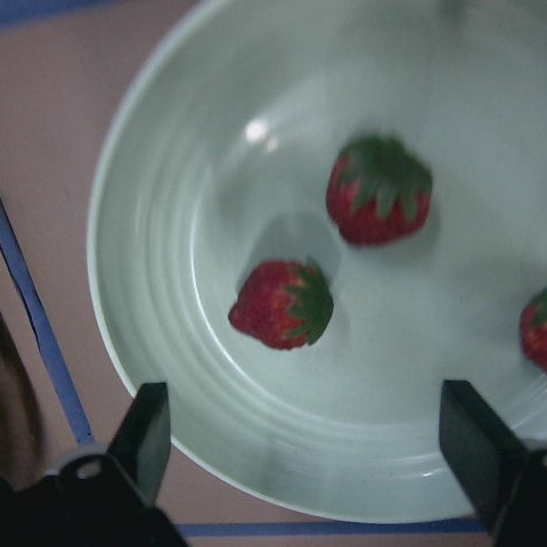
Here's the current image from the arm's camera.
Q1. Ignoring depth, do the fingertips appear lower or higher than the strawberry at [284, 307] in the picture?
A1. lower

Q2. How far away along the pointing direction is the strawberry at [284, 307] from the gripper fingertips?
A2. ~2.5 cm

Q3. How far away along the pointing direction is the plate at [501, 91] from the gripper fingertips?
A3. ~1.5 cm

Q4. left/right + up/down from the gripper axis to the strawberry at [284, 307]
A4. left by 0.6 cm, up by 2.2 cm

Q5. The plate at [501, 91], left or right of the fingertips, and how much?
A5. right by 5.7 cm

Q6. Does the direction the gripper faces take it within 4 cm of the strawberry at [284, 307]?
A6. yes

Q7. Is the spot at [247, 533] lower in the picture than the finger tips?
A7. yes

